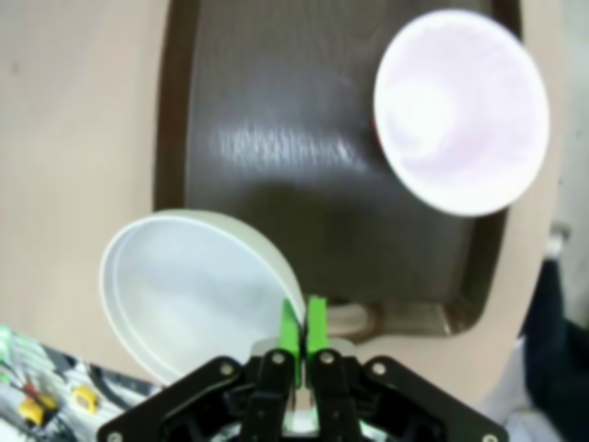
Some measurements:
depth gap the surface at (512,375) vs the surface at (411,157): 1114 millimetres
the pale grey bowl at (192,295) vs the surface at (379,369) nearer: the surface at (379,369)
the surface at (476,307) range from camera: 261 millimetres
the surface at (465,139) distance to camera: 223 millimetres
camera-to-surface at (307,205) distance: 270 millimetres
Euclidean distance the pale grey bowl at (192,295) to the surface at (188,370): 45 millimetres
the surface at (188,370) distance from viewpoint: 174 millimetres
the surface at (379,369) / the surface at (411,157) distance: 191 millimetres
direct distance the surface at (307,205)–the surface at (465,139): 136 millimetres
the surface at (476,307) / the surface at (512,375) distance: 1624 millimetres
